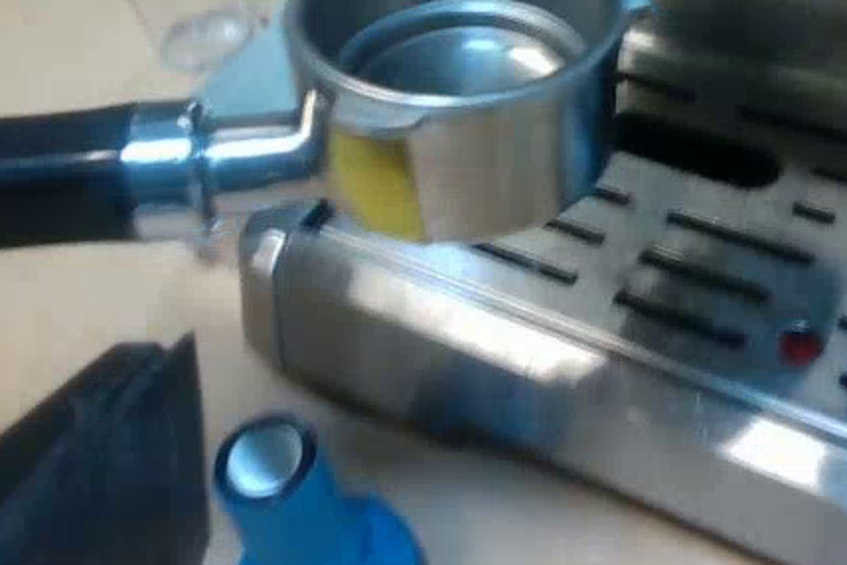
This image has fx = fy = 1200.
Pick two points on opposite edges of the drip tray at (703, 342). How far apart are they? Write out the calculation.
Real size ≈ 13.1 cm
Opposite edges: (649, 505), (756, 71)
Size in pixels = √((756 − 649)² + (505 − 71)²) = 447 px
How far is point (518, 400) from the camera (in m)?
0.33
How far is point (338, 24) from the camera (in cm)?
22.8
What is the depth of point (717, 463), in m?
0.29
